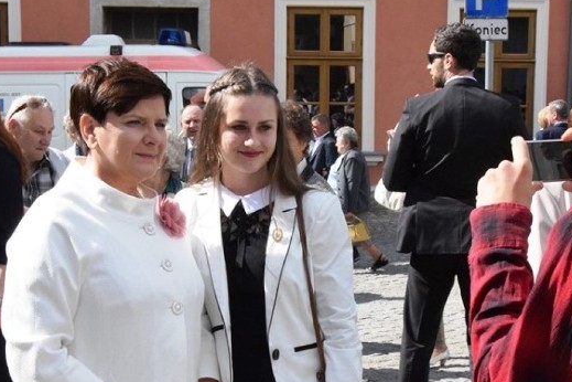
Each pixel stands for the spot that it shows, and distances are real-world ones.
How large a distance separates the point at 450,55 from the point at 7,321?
339 cm

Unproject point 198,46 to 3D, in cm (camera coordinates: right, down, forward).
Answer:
(-149, -247, 1827)

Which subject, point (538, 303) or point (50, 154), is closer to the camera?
point (538, 303)

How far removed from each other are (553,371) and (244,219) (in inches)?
63.9

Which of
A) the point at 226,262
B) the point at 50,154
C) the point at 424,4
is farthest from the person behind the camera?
the point at 424,4

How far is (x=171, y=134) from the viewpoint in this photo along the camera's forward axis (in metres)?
6.49

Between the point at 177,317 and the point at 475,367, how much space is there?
1.12 m

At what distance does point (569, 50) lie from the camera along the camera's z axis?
58.4 feet

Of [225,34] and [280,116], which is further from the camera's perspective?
[225,34]

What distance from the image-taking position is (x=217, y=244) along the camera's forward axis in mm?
2875

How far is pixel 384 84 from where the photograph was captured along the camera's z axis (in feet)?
59.5

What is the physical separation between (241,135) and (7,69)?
11.8 meters

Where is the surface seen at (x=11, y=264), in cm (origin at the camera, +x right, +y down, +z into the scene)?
(-63, 17, 247)

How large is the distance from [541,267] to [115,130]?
146 cm

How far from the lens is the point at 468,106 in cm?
515

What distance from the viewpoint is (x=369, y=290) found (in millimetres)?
10774

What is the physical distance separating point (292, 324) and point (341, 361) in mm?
172

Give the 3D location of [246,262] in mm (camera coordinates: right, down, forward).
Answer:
(-109, 195, 2890)

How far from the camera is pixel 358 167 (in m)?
11.5

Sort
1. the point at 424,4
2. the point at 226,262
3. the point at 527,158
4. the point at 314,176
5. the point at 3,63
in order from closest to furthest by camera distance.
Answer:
the point at 527,158 → the point at 226,262 → the point at 314,176 → the point at 3,63 → the point at 424,4

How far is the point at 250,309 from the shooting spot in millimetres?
2854

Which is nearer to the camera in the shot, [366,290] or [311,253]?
[311,253]

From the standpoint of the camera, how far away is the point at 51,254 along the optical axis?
239 cm
